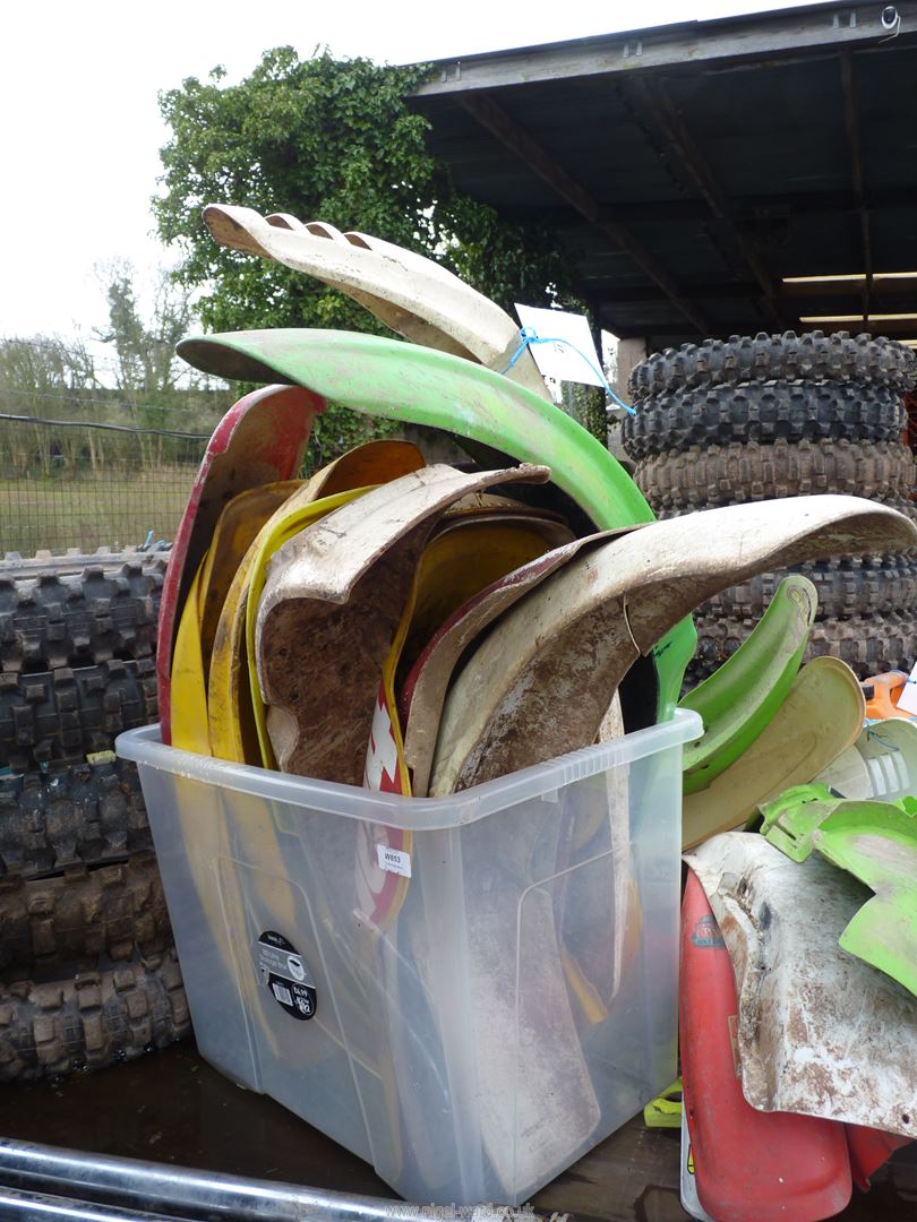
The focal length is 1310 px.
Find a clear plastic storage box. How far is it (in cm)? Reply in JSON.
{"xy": [434, 952], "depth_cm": 136.1}
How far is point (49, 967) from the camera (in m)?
1.632
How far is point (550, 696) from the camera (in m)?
1.417
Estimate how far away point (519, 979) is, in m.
1.410
